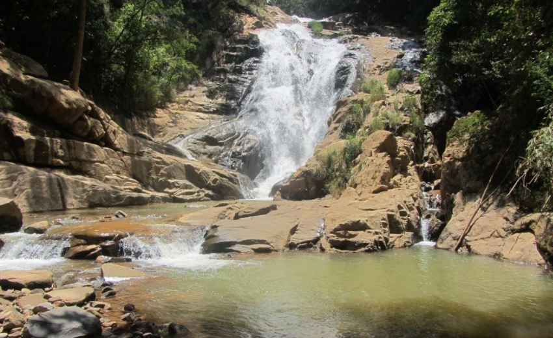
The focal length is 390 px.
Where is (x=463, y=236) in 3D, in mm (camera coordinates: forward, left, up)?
(8898, -4308, -1551)

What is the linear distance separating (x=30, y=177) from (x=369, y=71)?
2035cm

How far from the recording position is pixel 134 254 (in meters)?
8.72

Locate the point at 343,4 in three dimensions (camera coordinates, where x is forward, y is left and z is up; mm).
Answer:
(41250, -7120, 17539)

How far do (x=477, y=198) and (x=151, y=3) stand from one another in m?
18.7

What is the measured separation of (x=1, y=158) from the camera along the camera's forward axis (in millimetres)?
11812

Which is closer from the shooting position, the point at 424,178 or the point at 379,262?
the point at 379,262

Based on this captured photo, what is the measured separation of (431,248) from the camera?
9266 millimetres

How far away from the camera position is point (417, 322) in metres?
4.77

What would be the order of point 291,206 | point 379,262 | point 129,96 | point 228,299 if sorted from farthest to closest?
point 129,96 → point 291,206 → point 379,262 → point 228,299

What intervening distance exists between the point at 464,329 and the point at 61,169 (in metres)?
13.1

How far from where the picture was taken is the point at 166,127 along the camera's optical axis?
24125 mm

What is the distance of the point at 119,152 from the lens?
15625 mm

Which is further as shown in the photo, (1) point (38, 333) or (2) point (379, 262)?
(2) point (379, 262)

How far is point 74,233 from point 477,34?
12.6m

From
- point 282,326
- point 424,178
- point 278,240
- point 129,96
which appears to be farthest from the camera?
point 129,96

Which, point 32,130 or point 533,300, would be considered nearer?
point 533,300

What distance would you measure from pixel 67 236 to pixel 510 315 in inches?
342

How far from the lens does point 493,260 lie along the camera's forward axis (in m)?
7.85

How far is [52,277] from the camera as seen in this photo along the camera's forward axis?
6094 millimetres

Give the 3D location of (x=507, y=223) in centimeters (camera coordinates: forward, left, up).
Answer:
(831, -498, -118)

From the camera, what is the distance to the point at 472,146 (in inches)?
409

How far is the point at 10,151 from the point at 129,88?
957 centimetres
